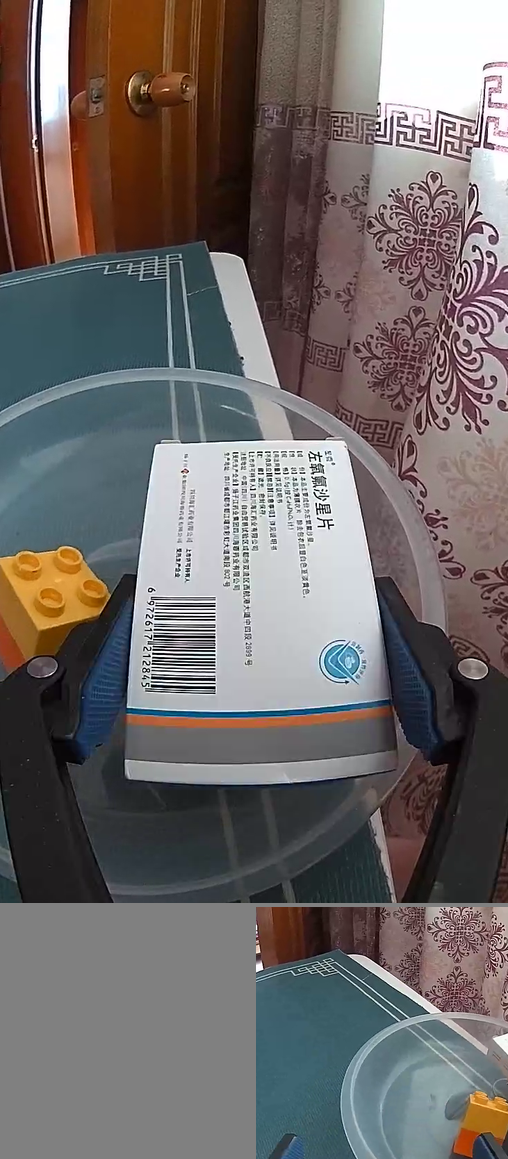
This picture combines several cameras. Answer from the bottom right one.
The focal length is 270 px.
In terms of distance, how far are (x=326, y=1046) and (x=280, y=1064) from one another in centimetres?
5.5

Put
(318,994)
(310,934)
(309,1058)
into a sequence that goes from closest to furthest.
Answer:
(309,1058) < (318,994) < (310,934)

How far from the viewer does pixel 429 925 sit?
0.529 meters

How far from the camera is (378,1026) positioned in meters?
0.324

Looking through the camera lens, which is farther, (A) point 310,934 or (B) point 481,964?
(A) point 310,934

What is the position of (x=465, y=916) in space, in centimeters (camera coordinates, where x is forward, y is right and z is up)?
(51.2, 17.2, 24.8)

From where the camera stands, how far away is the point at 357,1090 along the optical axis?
0.202 metres

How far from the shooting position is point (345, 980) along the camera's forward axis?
0.426 meters

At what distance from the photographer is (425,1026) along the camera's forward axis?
278 millimetres

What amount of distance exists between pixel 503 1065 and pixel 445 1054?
0.087 m

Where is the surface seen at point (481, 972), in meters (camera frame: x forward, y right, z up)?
(0.570, 0.221, 0.140)

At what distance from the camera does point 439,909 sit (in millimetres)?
502

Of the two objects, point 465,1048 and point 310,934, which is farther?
point 310,934

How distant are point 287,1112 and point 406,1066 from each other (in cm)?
11.9

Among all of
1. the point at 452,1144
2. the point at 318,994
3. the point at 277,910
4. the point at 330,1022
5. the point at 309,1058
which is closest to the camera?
the point at 452,1144

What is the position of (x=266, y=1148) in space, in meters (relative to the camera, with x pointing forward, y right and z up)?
(0.187, -0.093, -0.089)

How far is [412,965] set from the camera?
0.759m

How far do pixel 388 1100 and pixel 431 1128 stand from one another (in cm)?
4.5

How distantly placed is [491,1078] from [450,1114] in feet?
0.223

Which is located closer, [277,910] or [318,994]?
[318,994]

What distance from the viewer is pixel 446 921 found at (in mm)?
511

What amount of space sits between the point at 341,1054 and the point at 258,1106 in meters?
0.101

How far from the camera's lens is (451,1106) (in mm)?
225
